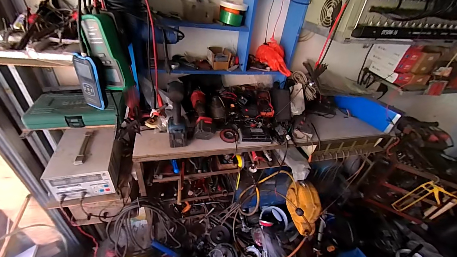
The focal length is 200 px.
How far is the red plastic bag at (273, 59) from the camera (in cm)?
110.6
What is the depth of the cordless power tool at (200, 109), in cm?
97.8
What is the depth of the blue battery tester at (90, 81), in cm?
56.2
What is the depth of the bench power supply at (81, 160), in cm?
83.2
